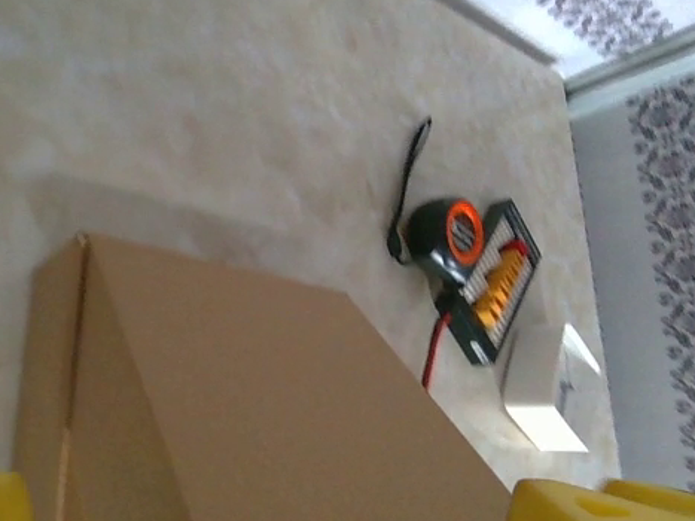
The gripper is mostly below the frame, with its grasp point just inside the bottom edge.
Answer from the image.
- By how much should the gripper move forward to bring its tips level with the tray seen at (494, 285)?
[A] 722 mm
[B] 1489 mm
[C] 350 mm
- C
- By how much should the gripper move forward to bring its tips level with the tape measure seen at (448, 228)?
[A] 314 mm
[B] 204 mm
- A
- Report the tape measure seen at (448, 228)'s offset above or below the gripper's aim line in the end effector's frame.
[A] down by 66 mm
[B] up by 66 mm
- A
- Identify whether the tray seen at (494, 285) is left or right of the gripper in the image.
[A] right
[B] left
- A
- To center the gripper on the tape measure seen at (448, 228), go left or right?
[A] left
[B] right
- B
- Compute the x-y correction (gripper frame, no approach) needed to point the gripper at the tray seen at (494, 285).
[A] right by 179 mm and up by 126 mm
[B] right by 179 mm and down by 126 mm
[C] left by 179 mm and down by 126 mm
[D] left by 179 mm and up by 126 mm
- B
